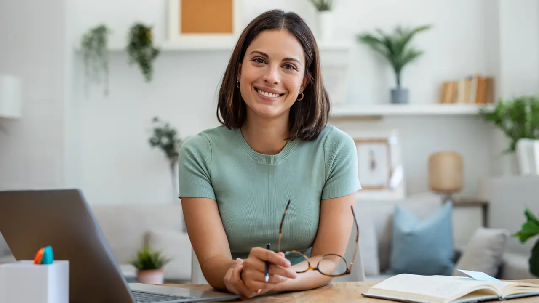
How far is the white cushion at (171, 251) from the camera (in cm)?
325.6
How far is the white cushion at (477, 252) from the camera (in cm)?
302.7
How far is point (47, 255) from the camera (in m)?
0.811
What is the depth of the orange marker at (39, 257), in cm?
81.6
